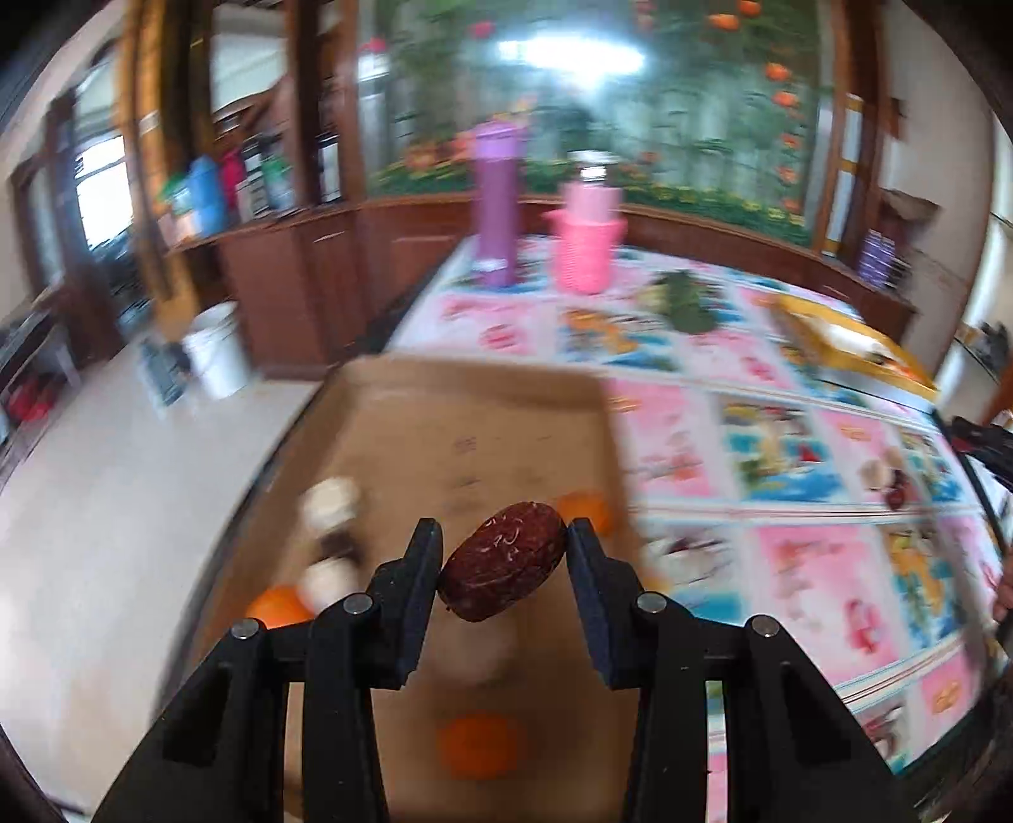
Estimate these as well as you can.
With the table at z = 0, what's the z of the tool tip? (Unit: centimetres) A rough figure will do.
9
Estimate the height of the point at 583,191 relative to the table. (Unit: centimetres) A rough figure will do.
14
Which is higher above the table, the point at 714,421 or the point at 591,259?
point at 591,259
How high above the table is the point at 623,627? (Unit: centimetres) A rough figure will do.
12
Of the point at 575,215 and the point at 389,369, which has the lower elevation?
point at 389,369
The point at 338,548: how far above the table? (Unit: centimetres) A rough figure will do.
2
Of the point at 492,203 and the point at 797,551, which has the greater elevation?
point at 492,203
